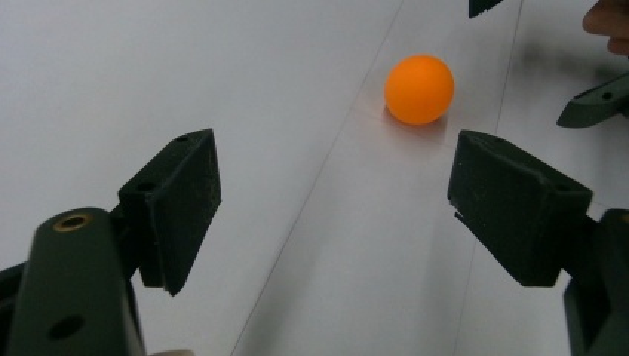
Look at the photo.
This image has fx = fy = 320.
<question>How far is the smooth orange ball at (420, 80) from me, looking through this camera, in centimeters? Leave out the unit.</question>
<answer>17.7</answer>
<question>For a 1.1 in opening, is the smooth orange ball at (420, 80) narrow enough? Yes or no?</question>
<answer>No</answer>
